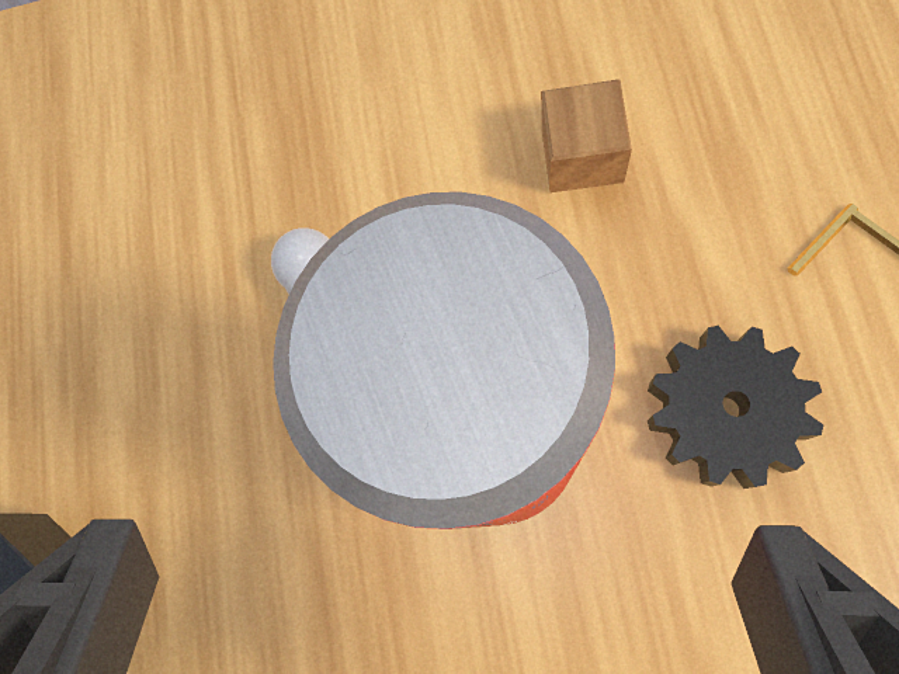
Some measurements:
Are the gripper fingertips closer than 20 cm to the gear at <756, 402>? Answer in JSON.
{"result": true}
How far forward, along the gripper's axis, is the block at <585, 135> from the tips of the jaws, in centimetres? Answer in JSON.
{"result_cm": 15.4}
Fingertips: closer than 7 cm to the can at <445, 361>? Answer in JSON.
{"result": true}
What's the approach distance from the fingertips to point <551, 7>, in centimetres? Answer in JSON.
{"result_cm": 22.4}
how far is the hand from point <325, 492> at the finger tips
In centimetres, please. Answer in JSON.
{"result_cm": 13.5}
